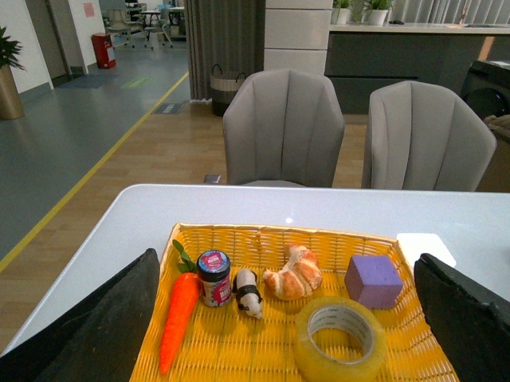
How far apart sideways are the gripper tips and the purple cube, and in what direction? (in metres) right 0.162
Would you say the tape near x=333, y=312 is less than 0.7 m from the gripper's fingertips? Yes.
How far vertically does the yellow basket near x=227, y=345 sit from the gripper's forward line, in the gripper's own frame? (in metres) down 0.322
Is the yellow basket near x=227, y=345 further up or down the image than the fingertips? Down.
